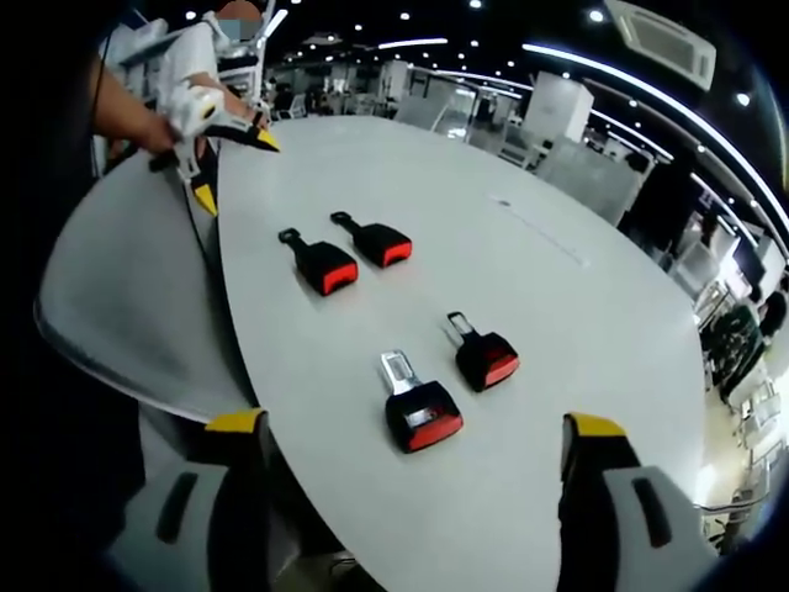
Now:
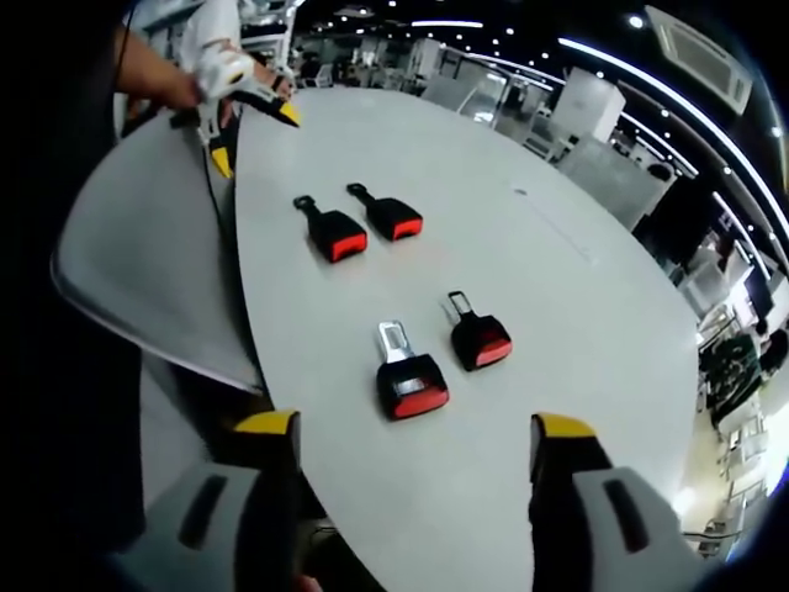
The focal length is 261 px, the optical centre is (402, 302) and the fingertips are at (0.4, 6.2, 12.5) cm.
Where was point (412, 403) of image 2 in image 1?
[426, 433]
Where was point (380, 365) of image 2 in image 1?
[387, 398]
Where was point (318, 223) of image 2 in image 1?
[306, 256]
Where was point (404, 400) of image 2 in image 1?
[418, 431]
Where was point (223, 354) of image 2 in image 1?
[221, 401]
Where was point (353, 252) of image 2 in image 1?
[344, 283]
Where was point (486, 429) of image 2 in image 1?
[504, 448]
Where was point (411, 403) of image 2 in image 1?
[425, 434]
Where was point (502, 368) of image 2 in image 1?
[511, 384]
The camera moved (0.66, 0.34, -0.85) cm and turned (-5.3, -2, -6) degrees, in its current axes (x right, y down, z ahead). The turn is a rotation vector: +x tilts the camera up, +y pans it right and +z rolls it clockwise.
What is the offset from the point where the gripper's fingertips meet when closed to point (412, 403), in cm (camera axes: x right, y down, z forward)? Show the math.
In image 1: (426, 433)
Lens distortion: small
Without the rotation = (426, 433) rotated by (5.3, 2, 6) degrees = (422, 407)
Parallax in x = 422 - 412 = 10 px
Pixels from centre = 422 - 402 = 20 px
Depth = (focal length * move right - pixels from centre * move ahead) / parallax = (261 * 0.66 - 20 * (-0.85)) / 10 = (172.26 - (-17)) / 10 = 189.26 / 10 = 18.9 cm
Right of the camera: about 0.7 cm
Down from the camera: about 7.7 cm
From the fingertips = (right, down, depth) - fingertips = (0.7, 7.7, 18.9) - (0.4, 6.2, 12.5) = (0.3, 1.5, 6.4) cm
Between the fingers? no
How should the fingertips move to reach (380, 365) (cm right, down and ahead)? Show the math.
In image 1: (387, 398)
Lens distortion: small
Without the rotation = (387, 398) rotated by (5.3, 2, 6) degrees = (388, 370)
Parallax in x = 388 - 380 = 8 px, too small to triangulate
Estimated depth: about 21.2 cm
Right of the camera = (x - centre x) * depth / focal length = (380 - 402) * 21.2 / 261 = -1.8 cm
Down from the camera = (y - centre y) * depth / focal length = (365 - 302) * 21.2 / 261 = 5.1 cm
From the fingertips = (right, down, depth) - fingertips = (-1.8, 5.1, 21.2) - (0.4, 6.2, 12.5) = (-2.2, -1.1, 8.7) cm
Between the fingers? no
